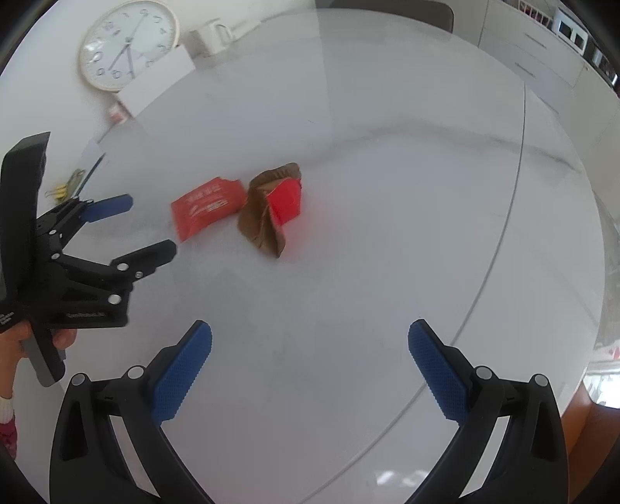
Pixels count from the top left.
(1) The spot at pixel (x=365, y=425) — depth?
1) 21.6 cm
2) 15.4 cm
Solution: 2) 15.4 cm
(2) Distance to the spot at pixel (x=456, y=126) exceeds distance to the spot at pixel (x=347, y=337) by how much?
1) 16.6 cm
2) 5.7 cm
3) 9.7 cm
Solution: 2) 5.7 cm
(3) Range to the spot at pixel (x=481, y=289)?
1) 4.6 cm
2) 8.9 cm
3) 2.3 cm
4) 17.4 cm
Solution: 4) 17.4 cm
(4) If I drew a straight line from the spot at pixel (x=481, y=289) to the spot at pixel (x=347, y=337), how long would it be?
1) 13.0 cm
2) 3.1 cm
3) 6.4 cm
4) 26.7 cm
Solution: 1) 13.0 cm
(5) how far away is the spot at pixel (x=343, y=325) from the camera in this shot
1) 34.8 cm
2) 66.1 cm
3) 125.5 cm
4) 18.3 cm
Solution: 4) 18.3 cm
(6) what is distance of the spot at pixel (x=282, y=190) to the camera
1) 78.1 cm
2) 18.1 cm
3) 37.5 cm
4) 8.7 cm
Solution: 2) 18.1 cm
